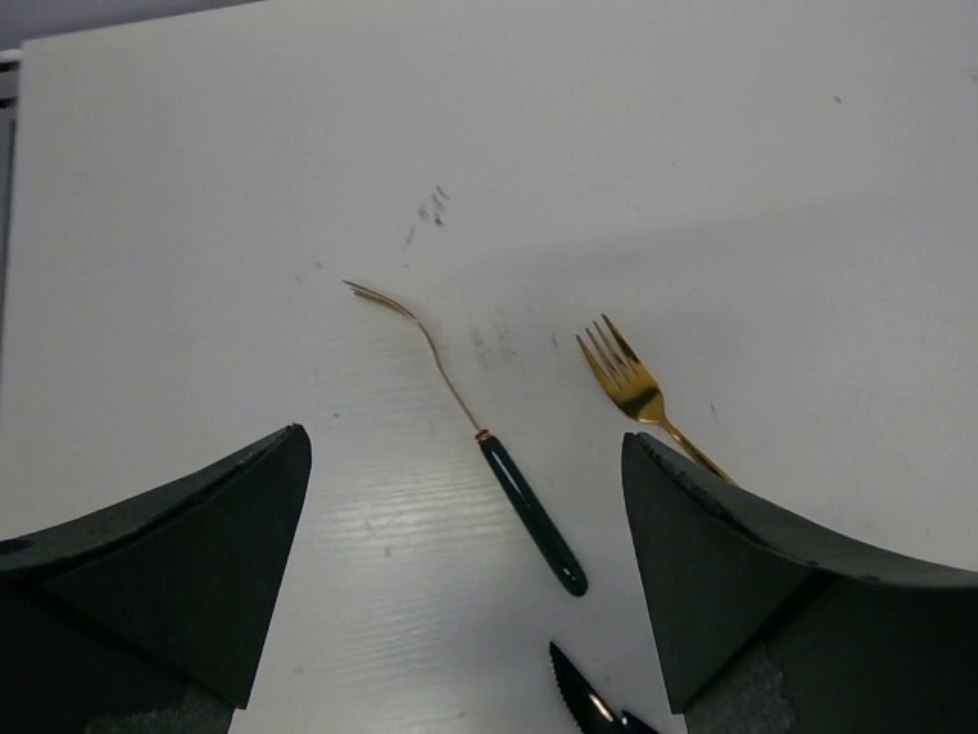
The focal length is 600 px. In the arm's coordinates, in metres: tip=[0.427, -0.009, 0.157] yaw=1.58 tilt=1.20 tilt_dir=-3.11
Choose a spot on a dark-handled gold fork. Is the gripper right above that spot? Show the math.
Dark-handled gold fork: at (524, 505)
Going straight down, the gripper lands at: (490, 503)
Gap right in the image ~ 0.016 m
Gap up in the image ~ -0.002 m
Image right, in the arm's axes = (cos(yaw), sin(yaw)) = (cos(1.58), sin(1.58)) = (-0.009, 1.000)
Image up, in the arm's axes = (-sin(yaw), cos(yaw)) = (-1.000, -0.009)
Move = gap right * image right + gap up * image up = 0.016 * (-0.009, 1.000) + (-0.002) * (-1.000, -0.009) = (0.002, 0.016) m
Goal = tip + move = (0.427, -0.009) + (0.002, 0.016) = (0.429, 0.007) m
Distance to move = sqrt(0.002**2 + 0.016**2) = 0.016 m
Lined up (within 0.02 m)? 0.016 < 0.02, so yes
